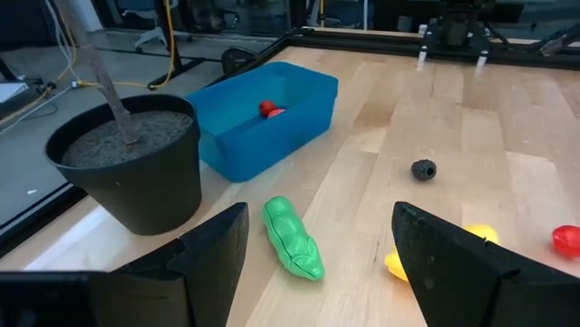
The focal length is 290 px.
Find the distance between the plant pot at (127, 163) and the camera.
I'd say 20.8 centimeters.
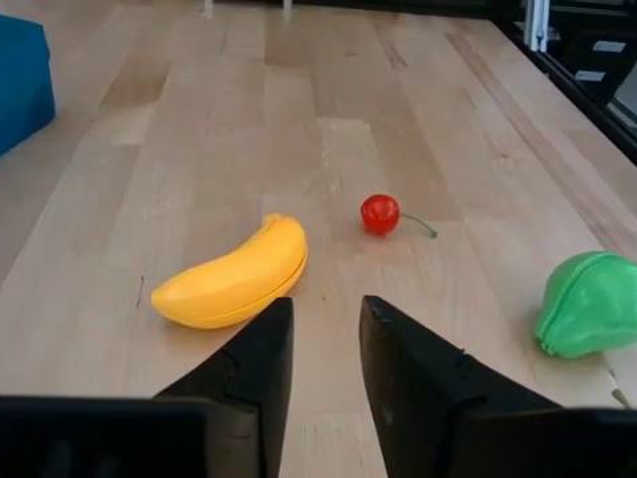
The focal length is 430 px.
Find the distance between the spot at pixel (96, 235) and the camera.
I'd say 25.1 centimeters.
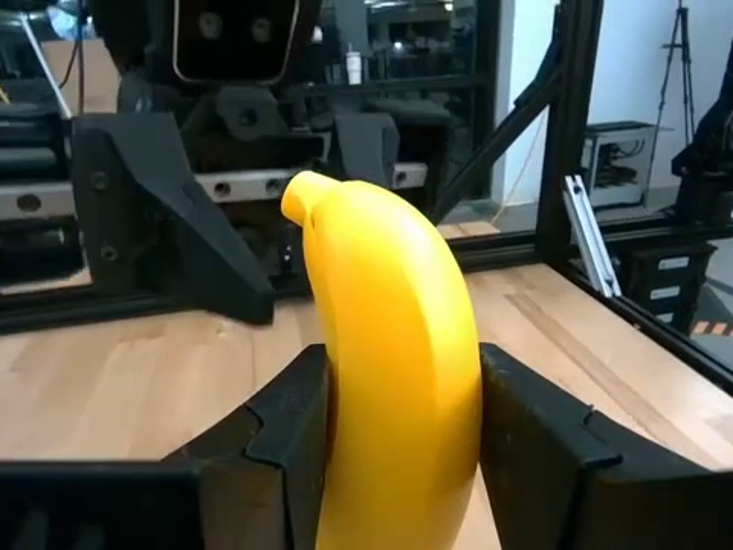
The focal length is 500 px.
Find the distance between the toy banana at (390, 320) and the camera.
I'd say 8.7 centimeters.
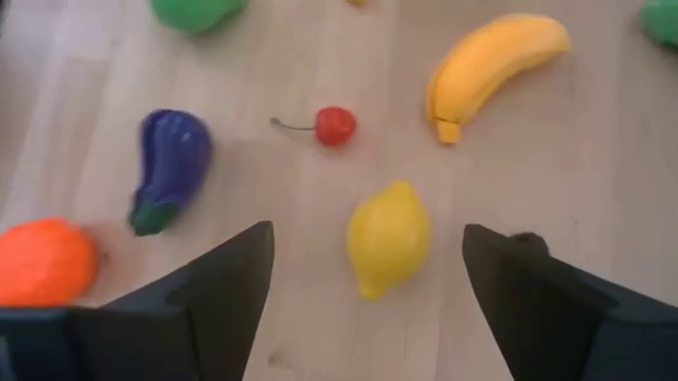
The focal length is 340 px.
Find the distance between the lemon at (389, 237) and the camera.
I'd say 16.6 centimeters.
